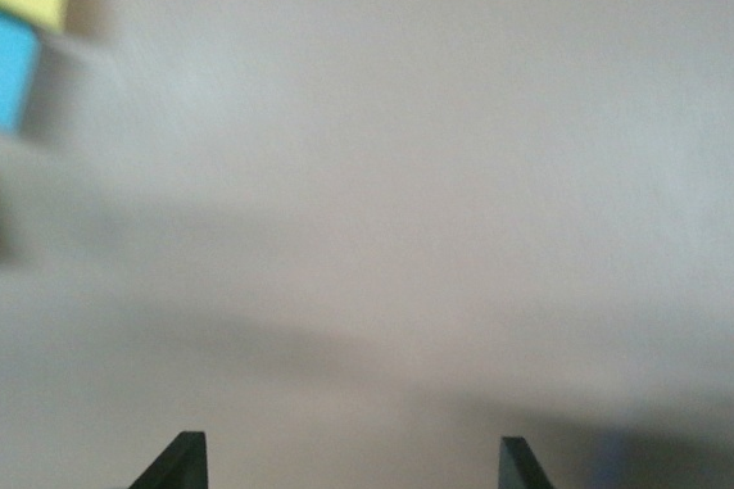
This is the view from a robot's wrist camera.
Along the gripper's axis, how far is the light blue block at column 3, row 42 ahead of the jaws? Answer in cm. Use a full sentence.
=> Ignoring sideways offset, the light blue block at column 3, row 42 is ahead of the fingertips along the approach axis by 13.0 centimetres.
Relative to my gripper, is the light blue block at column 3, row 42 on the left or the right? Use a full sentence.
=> With the gripper as reference, the light blue block at column 3, row 42 sits to the left.
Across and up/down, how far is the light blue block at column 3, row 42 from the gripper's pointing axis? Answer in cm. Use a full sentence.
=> The in-plane displacement from the gripper axis to the light blue block at column 3, row 42 amounts to 20.5 centimetres left and 18.1 centimetres up.
